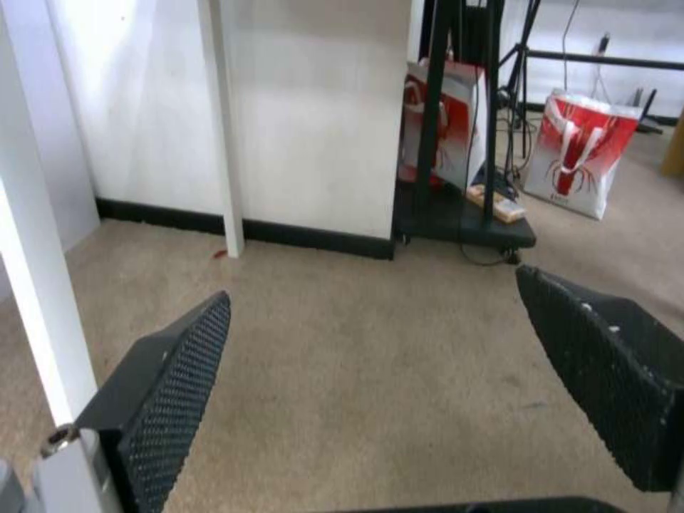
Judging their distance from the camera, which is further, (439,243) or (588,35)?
(588,35)

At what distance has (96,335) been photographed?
2.347ft

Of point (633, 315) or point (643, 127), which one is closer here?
point (633, 315)

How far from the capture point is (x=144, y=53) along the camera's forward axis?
0.857 m

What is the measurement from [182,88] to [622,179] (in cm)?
193.3

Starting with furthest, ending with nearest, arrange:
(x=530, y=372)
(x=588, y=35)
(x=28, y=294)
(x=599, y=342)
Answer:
(x=588, y=35), (x=530, y=372), (x=28, y=294), (x=599, y=342)

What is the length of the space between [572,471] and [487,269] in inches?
19.31

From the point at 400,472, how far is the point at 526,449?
22.8 centimetres

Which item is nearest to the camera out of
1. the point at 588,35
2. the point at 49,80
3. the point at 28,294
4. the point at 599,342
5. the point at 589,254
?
the point at 599,342

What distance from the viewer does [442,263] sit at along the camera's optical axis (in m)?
1.001

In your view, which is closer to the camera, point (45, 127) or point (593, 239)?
point (45, 127)

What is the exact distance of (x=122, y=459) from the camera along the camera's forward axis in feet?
0.216

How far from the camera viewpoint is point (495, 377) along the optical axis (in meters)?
0.704

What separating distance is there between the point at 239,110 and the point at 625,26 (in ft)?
9.457

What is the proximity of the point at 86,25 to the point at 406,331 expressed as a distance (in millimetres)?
964

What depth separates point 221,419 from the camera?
0.590m

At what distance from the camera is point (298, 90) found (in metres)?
0.848

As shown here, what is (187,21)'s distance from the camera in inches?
32.14

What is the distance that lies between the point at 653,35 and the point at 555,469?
9.769 ft

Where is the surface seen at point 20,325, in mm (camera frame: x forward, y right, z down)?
(724, -690, 98)

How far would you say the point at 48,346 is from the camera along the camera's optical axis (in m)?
0.425

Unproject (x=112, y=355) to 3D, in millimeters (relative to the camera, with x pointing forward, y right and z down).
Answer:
(681, -461, 138)

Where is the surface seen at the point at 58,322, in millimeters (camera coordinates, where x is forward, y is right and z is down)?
(432, -362, 56)
